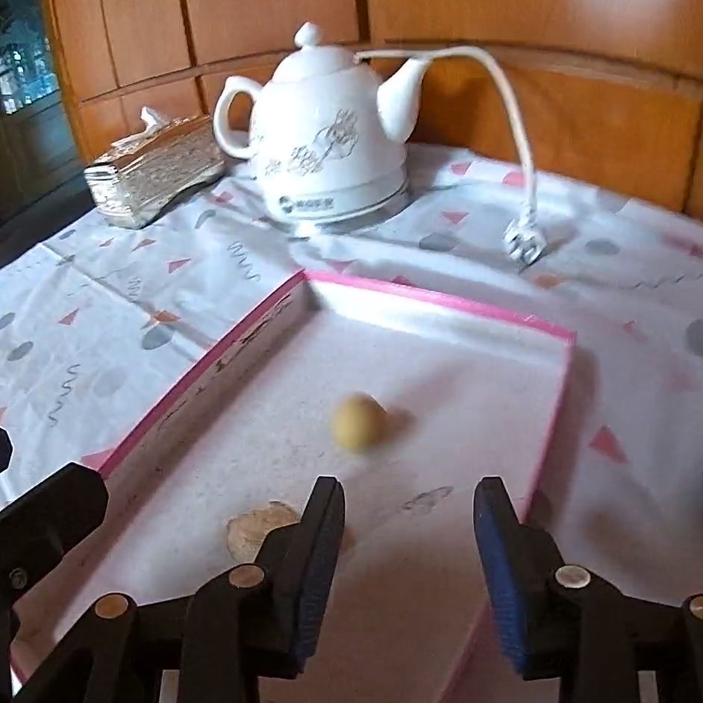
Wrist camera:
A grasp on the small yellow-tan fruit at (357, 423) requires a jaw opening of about 2.7 centimetres.
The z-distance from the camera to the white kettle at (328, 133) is 34.8 centimetres.
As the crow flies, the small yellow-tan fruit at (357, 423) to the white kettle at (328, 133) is 26.1 centimetres.
